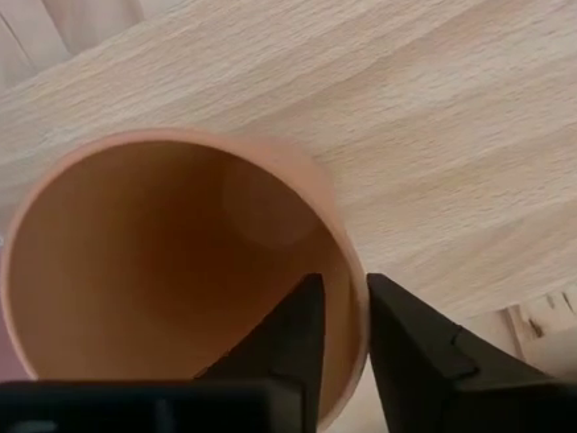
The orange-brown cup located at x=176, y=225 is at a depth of 0.169 m.
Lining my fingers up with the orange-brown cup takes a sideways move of 0.063 m left.
